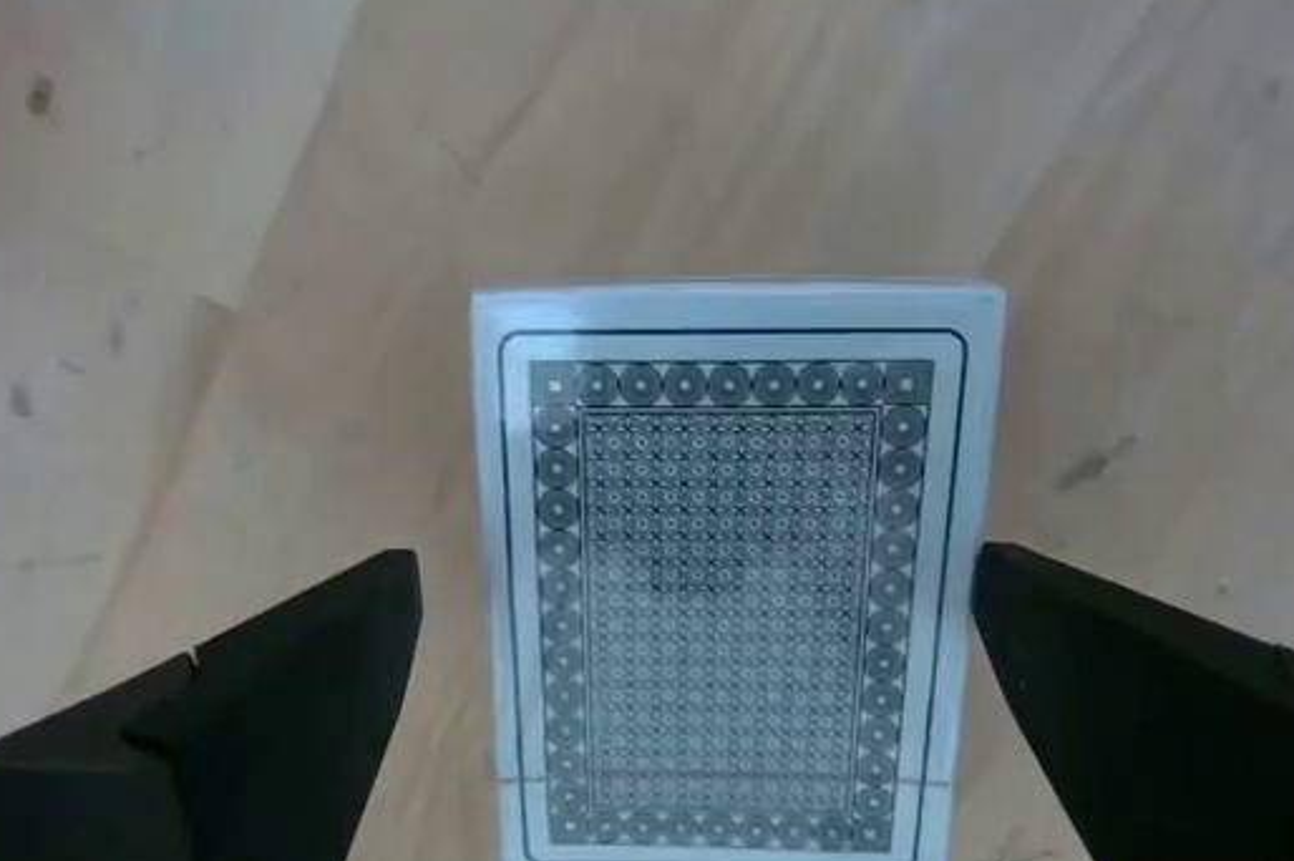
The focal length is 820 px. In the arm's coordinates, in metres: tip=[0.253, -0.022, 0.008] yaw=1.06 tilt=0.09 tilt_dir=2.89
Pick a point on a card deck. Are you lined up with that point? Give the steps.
Card deck: at (741, 570)
Where the gripper would land: (690, 570)
Error right in the picture ≈ 0.007 m
Error up in the picture ≈ 0.000 m
Picture right, in the arm's axes = (cos(yaw), sin(yaw)) = (cos(1.06), sin(1.06)) = (0.489, 0.872)
Picture up, in the arm's axes = (-sin(yaw), cos(yaw)) = (-0.872, 0.489)
Move = error right × picture right + error up × picture up = 0.007 × (0.489, 0.872) + 0.000 × (-0.872, 0.489) = (0.003, 0.006) m
Goal = tip + move = (0.253, -0.022) + (0.003, 0.006) = (0.256, -0.016) m
Distance to move = √(0.003² + 0.006²) = 0.007 m
Lined up (within 0.02 m)? 0.007 < 0.02, so yes
